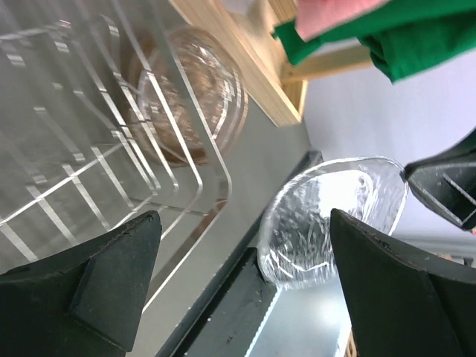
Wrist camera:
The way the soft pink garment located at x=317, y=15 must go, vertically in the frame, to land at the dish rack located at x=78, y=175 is down.
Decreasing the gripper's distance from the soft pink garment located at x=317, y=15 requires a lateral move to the right.
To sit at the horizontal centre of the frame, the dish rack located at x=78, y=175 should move right.
